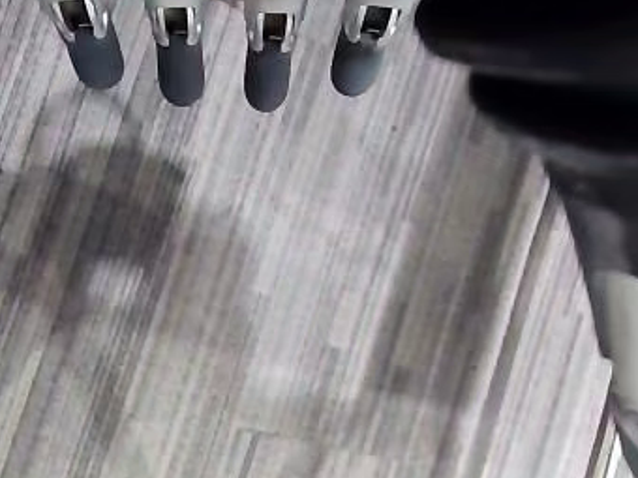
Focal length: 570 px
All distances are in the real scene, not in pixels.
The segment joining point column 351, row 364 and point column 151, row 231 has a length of 29.0 cm.
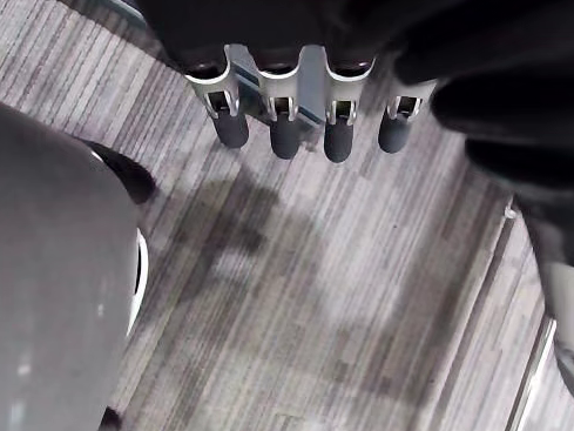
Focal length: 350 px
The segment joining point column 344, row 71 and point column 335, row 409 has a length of 65.0 cm.
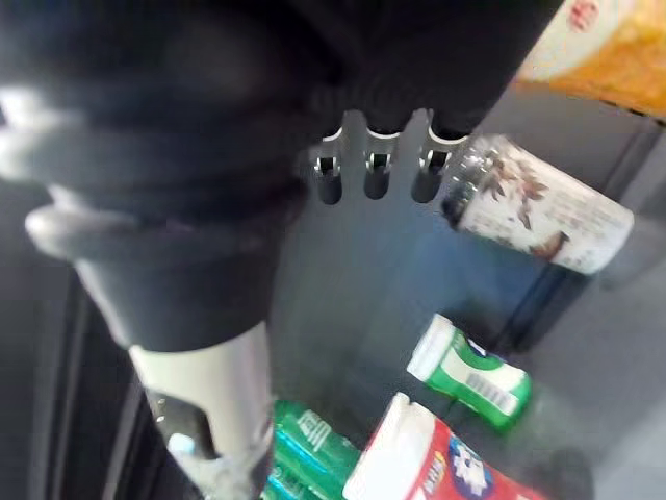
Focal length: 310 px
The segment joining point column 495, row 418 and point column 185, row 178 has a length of 32.5 cm.
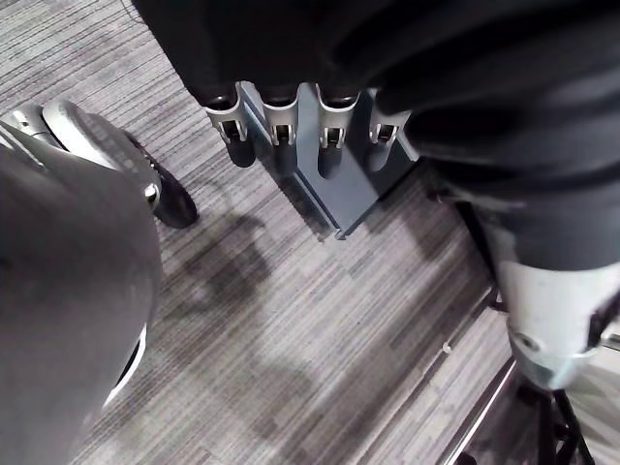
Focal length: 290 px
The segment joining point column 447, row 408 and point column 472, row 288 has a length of 32.9 cm.
